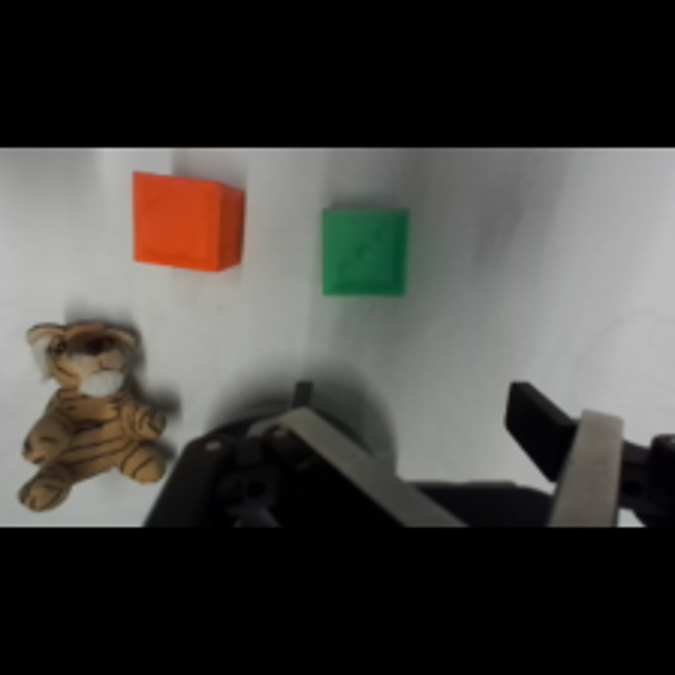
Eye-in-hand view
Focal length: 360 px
The small striped tiger soft toy @ (88, 414) sits two hundred sixty-nine millimetres from the camera.
The estimated width of the small bright green cube @ (366, 251) is forty-nine millimetres.
The estimated depth of the white table @ (513, 212) from the camera is two hundred sixty-two millimetres.
The image puts the small red-orange cube @ (188, 221) at a depth of two hundred twenty-one millimetres.
